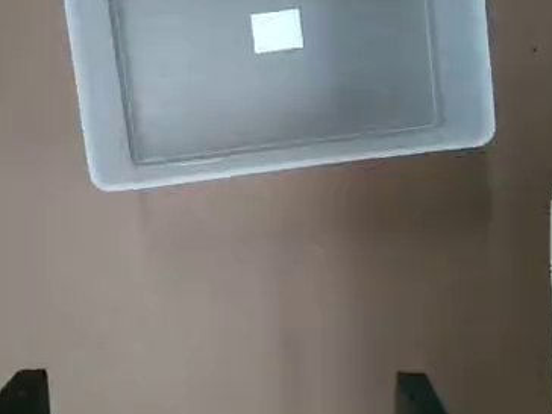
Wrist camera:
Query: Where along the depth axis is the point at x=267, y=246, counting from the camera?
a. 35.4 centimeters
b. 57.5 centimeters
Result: b. 57.5 centimeters
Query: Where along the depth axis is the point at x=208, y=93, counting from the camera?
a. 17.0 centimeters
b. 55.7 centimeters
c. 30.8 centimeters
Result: b. 55.7 centimeters
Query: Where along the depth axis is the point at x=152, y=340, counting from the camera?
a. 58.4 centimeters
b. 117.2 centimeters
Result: a. 58.4 centimeters
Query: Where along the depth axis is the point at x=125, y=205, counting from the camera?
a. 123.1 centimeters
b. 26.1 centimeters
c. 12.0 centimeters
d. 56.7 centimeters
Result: d. 56.7 centimeters
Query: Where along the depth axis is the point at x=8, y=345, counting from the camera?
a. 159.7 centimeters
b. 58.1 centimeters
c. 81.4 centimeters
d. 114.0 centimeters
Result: b. 58.1 centimeters
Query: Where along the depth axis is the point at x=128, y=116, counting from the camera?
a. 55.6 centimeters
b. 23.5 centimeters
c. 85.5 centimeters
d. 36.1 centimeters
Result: a. 55.6 centimeters
